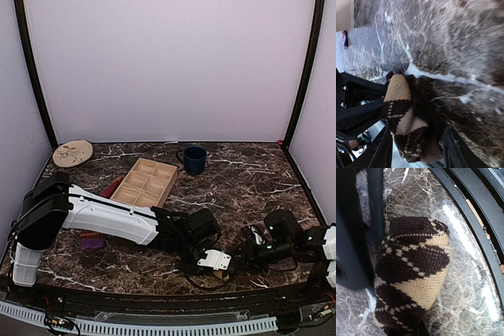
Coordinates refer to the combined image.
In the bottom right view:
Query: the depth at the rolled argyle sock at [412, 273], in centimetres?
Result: 5.7 centimetres
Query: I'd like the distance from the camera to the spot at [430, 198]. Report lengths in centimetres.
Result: 10.3 centimetres
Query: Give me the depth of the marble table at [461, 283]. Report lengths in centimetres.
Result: 9.6 centimetres
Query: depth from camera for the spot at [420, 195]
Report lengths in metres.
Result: 0.105 metres
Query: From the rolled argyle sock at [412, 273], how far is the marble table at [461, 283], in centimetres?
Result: 5.7 centimetres
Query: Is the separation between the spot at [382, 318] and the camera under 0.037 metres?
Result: no
